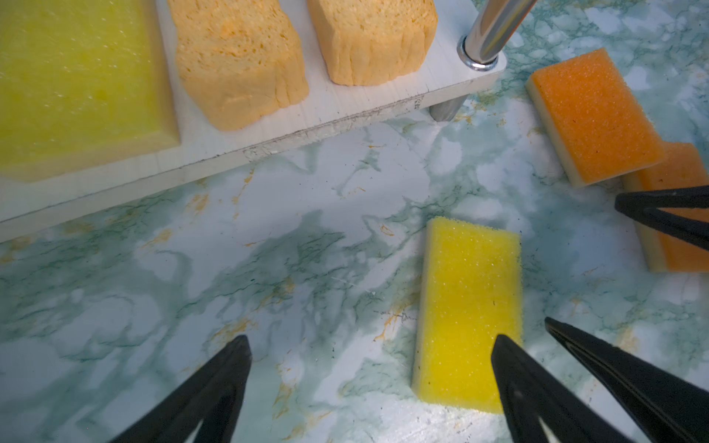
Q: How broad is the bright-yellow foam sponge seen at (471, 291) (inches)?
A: around 2.9 in
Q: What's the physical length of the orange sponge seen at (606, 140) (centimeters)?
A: around 11.5 cm
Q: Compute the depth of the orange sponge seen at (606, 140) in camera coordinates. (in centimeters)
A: around 22.2 cm
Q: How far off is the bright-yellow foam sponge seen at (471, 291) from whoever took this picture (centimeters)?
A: around 17.9 cm
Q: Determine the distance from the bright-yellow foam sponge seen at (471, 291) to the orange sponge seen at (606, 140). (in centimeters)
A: around 18.3 cm
